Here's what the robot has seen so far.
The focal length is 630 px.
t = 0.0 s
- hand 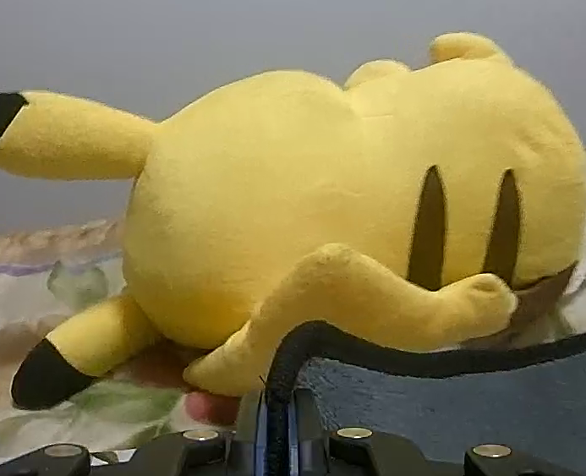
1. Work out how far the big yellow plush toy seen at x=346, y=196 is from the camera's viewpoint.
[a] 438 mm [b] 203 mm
a
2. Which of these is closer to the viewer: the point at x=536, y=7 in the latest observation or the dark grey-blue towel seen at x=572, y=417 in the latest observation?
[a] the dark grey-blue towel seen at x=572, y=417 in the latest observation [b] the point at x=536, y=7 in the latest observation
a
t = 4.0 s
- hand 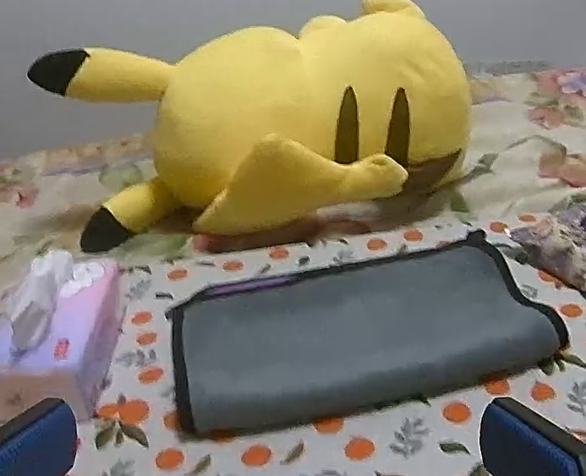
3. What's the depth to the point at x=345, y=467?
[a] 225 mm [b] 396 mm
b
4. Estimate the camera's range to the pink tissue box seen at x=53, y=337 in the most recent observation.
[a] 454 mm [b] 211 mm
a
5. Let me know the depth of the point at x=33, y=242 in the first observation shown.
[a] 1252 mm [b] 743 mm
b
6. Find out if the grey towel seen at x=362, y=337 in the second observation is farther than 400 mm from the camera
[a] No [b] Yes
b
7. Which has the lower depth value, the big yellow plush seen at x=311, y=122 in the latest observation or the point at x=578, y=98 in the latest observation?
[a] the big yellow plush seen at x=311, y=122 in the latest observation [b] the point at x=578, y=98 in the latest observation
a
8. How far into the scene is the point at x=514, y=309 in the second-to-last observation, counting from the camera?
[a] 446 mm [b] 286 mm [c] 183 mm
a
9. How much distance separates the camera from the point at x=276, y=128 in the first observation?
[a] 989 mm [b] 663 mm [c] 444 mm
c
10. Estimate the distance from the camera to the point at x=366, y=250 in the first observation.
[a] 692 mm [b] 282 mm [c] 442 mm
c
